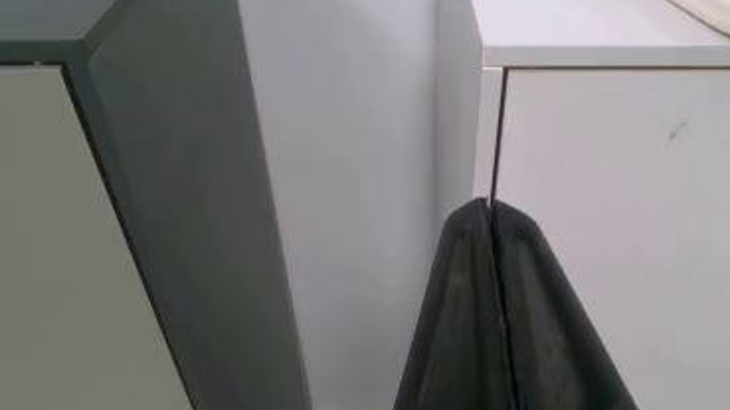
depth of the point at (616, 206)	23 centimeters
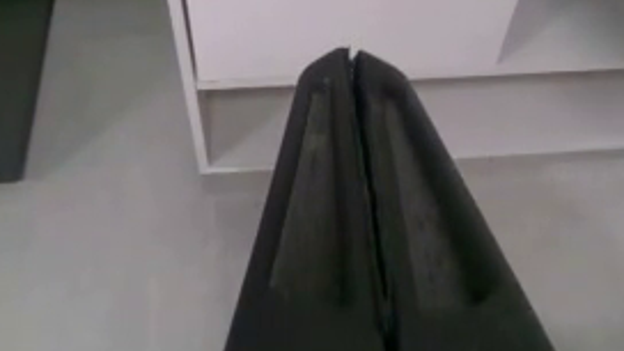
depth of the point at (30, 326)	46 centimeters
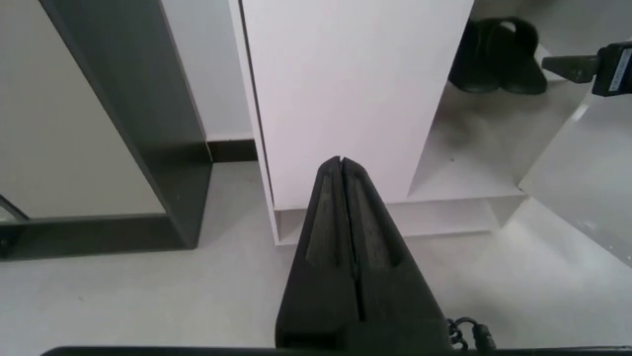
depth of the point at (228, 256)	49 centimeters
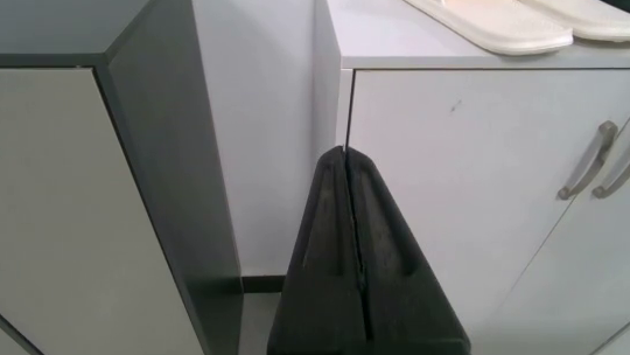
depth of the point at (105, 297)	33 centimeters
